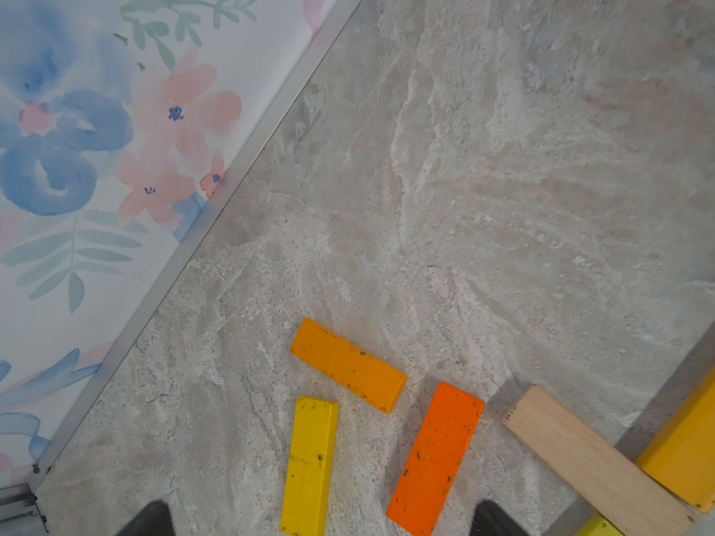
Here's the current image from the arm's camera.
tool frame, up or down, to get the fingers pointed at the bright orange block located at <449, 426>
down

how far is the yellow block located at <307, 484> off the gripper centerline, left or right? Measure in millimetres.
12 millimetres left

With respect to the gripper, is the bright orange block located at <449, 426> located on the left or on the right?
right

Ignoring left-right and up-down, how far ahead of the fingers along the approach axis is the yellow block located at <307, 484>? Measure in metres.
0.115 metres

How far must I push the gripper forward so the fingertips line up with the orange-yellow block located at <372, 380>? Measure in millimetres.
140 millimetres

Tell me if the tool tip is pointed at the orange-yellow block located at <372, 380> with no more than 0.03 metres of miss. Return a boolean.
false

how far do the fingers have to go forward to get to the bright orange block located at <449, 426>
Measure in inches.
4.3 inches

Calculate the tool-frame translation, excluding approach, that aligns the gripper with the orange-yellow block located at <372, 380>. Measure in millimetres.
33 millimetres right, 67 millimetres down

